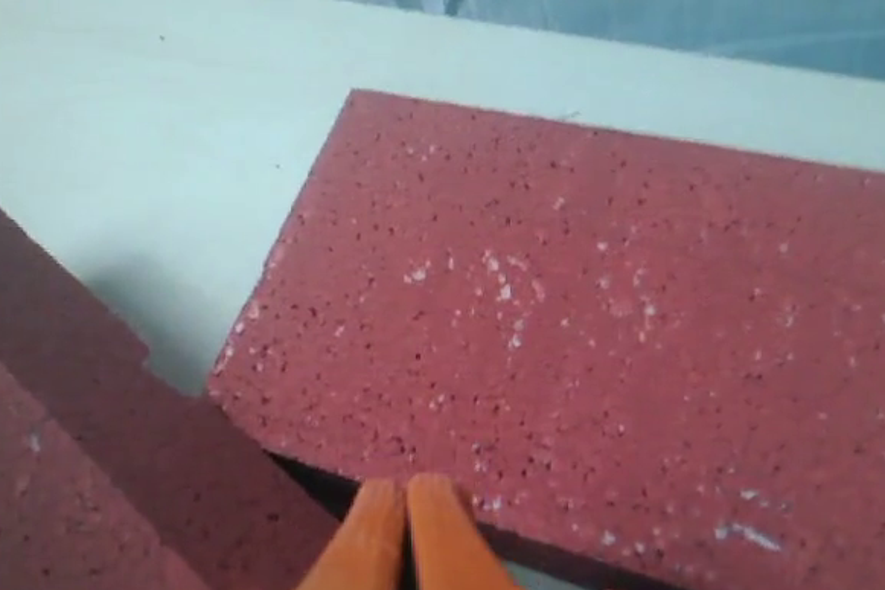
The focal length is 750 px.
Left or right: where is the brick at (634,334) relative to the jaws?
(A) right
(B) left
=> (A) right
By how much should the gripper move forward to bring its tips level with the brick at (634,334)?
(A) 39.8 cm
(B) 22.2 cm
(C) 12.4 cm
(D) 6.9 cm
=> (D) 6.9 cm
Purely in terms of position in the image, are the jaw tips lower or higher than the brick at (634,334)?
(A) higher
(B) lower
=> (B) lower
